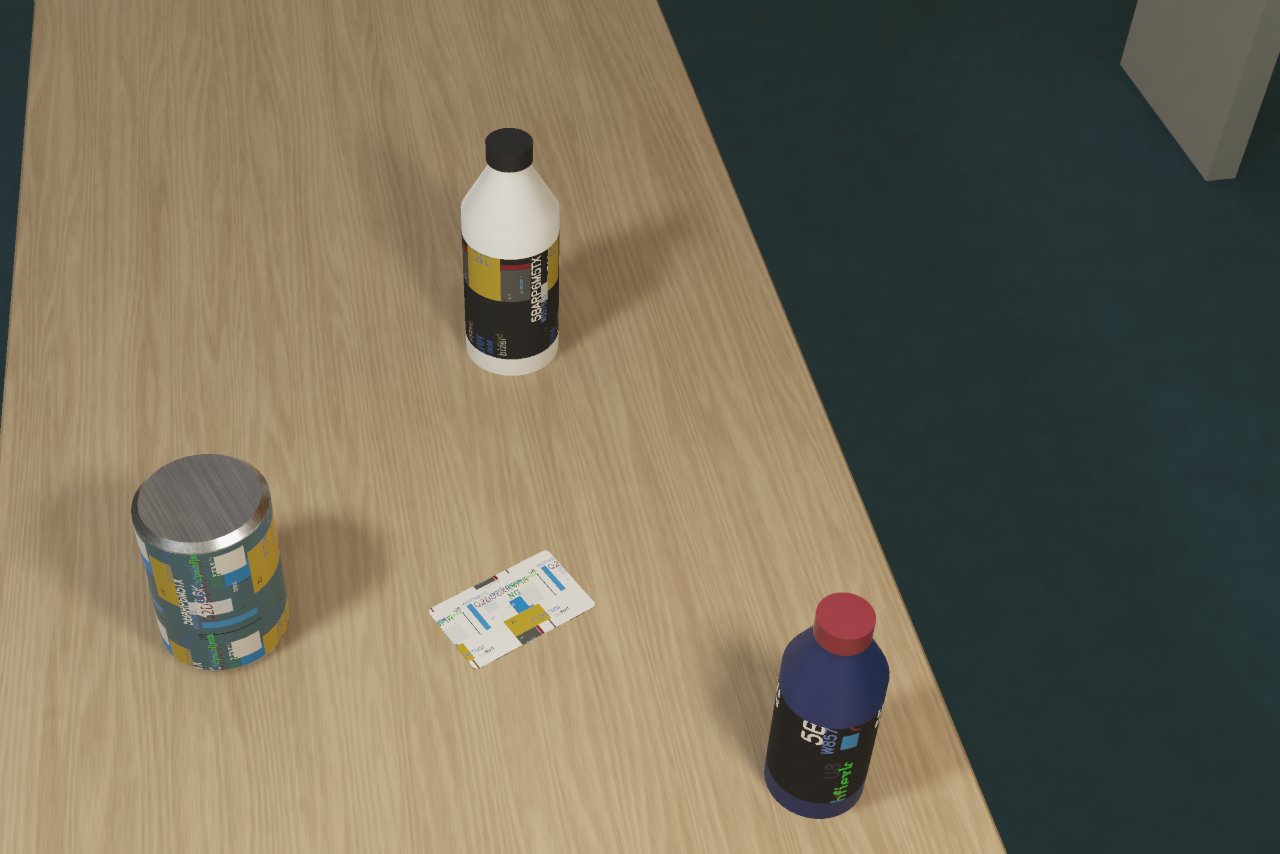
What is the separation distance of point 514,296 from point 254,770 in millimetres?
354

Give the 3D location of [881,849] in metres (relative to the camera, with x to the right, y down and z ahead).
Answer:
(0.129, 0.226, 0.908)

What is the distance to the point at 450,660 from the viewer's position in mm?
986

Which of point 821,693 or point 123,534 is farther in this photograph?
point 123,534

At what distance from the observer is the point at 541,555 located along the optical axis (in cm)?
104.5

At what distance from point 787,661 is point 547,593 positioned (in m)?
0.205

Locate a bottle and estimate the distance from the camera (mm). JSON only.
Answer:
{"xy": [827, 710], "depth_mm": 852}

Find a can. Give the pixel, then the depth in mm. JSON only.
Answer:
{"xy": [212, 560], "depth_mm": 904}

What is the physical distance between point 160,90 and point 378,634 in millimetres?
605

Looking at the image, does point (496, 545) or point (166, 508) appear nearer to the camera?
point (166, 508)

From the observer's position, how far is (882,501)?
2254 millimetres

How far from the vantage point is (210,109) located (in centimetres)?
137.0

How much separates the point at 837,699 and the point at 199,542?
1.128 feet

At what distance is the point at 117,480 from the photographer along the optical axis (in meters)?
1.076

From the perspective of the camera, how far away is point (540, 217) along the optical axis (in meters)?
1.082

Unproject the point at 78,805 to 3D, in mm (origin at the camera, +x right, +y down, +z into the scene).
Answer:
(-300, 202, 907)

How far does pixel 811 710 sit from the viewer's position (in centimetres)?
85.7

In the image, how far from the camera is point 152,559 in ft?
2.991

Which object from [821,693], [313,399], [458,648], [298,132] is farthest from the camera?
[298,132]
